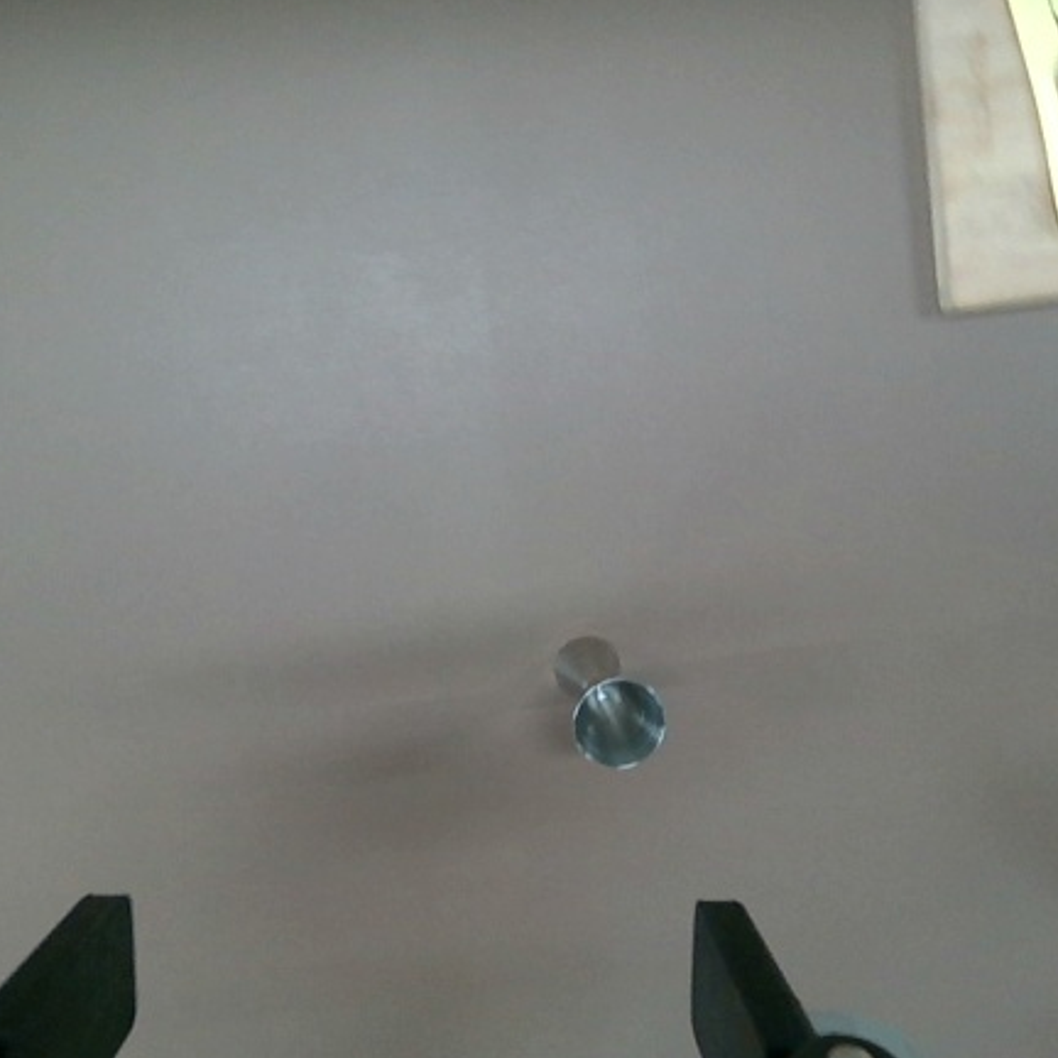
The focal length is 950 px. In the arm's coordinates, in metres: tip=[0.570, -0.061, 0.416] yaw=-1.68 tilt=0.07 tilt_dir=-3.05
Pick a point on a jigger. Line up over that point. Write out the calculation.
Jigger: at (613, 709)
Going straight down, the gripper lands at: (454, 555)
Offset right in the image ≈ 0.084 m
Offset up in the image ≈ -0.069 m
Image right, in the arm's axes = (cos(yaw), sin(yaw)) = (cos(-1.68), sin(-1.68)) = (-0.109, -0.994)
Image up, in the arm's axes = (-sin(yaw), cos(yaw)) = (0.994, -0.109)
Move = offset right × image right + offset up × image up = 0.084 × (-0.109, -0.994) + (-0.069) × (0.994, -0.109) = (-0.078, -0.076) m
Target = tip + move = (0.570, -0.061) + (-0.078, -0.076) = (0.492, -0.137) m
Length of the move = √((-0.078)² + (-0.076)²) = 0.109 m
Lined up to begin with (within 0.02 m)? 0.109 ≥ 0.02, so no
